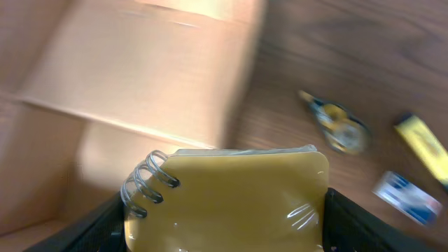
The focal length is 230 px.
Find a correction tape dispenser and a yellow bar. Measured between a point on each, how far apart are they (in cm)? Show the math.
Correction tape dispenser: at (338, 129), depth: about 27.0 cm
Yellow bar: at (423, 142), depth: about 26.0 cm
Difference in the image plane: about 9.6 cm
Depth difference = 27.0 - 26.0 = 1.0 cm
Total distance = sqrt(difference in the image plane^2 + depth difference^2) = sqrt(9.6^2 + 1.0^2) = 9.7 cm
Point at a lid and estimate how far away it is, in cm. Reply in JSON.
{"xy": [155, 63], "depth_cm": 21.4}
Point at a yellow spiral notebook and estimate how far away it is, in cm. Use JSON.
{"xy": [231, 199], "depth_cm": 7.9}
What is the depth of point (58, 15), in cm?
22.3
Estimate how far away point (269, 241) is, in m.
0.08
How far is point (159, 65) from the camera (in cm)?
21.3
